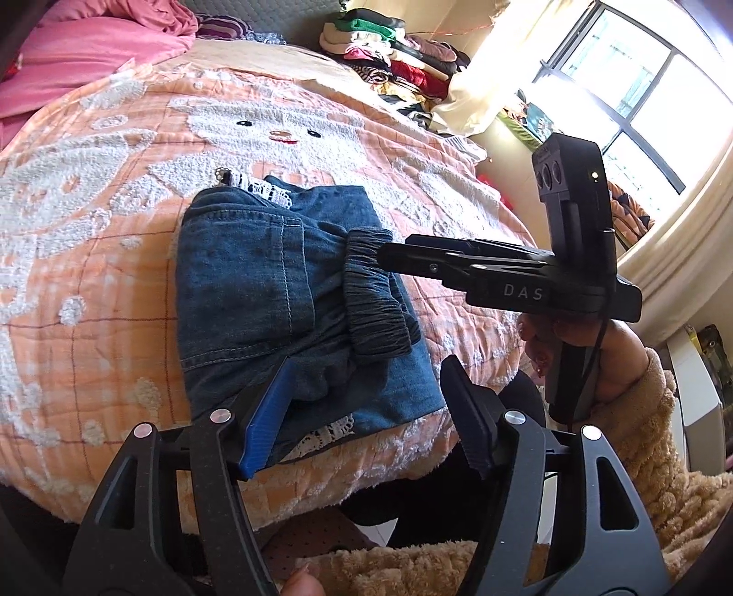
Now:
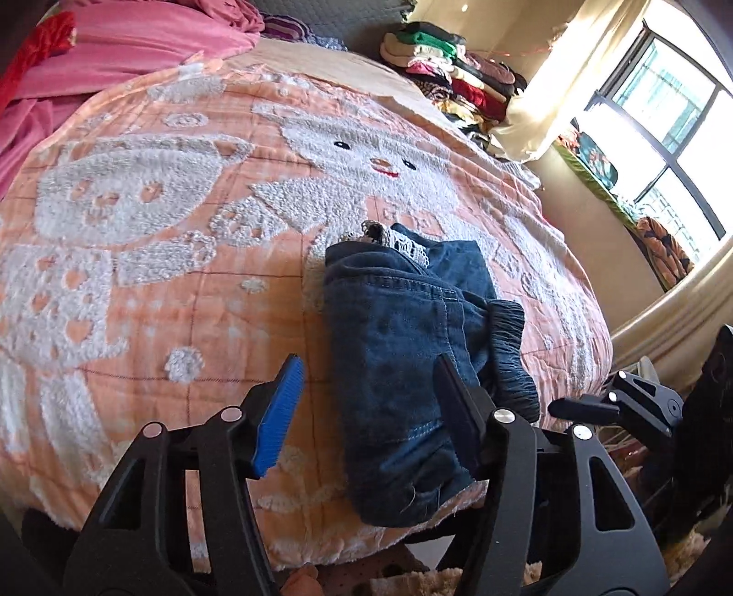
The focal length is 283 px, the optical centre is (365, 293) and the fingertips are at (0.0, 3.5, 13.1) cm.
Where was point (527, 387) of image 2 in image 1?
[388, 310]
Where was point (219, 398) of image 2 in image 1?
[93, 335]
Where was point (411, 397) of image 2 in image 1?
[233, 318]
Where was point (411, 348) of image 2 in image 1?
[237, 271]
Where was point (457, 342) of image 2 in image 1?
[294, 265]
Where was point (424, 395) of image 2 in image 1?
[245, 316]
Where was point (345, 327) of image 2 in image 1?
[181, 258]
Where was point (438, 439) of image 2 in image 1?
[265, 364]
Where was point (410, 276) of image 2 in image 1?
[248, 208]
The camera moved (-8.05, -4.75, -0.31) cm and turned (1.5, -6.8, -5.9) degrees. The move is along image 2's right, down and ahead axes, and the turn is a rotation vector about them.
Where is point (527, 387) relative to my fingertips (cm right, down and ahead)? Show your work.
Same point in image 1: (388, 310)
Lens distortion: too large to triangulate
Depth ~ 16.5 cm
Right of the camera ~ 11.3 cm
Down from the camera ~ 6.5 cm
From the fingertips = (right, down, depth) - fingertips = (11.3, 6.5, 16.5) - (0.0, 3.5, 13.1) = (11.3, 3.0, 3.4) cm
Would closing now pinch that exact spot? no
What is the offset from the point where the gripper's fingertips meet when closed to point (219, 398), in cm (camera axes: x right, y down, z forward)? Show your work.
Same point in image 1: (93, 335)
Lens distortion: too large to triangulate
Depth ~ 14.2 cm
Right of the camera ~ -8.6 cm
Down from the camera ~ 6.1 cm
From the fingertips = (right, down, depth) - fingertips = (-8.6, 6.1, 14.2) - (0.0, 3.5, 13.1) = (-8.6, 2.6, 1.1) cm
Would closing now pinch that exact spot? no
